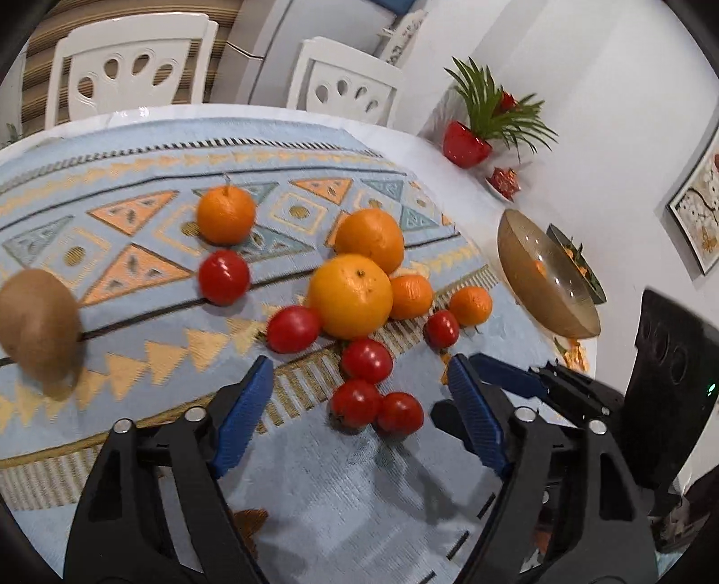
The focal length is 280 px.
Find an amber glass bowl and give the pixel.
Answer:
(545, 279)

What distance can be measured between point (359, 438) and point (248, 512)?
0.260 feet

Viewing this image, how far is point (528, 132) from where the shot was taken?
0.67 m

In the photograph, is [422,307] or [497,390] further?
[422,307]

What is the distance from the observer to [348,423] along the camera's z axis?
5.46 inches

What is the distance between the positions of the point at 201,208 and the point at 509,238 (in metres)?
0.37

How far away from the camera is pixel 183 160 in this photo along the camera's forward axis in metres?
0.21

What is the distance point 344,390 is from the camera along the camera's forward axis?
143mm

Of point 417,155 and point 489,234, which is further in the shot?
point 417,155

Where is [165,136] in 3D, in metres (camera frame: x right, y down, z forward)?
(-0.233, -0.181, 0.235)

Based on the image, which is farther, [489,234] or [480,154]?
[480,154]

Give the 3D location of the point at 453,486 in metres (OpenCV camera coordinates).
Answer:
(0.065, 0.138, 0.148)

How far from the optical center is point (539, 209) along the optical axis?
2.386ft

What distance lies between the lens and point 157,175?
18.6 centimetres

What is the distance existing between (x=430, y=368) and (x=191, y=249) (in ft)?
0.66

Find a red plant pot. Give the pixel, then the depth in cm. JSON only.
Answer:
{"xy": [465, 146], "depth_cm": 68.2}

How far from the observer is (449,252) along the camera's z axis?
1.087 ft

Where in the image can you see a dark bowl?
(589, 279)

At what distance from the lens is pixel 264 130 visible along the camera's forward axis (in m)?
0.34

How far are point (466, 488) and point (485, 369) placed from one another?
0.299 feet
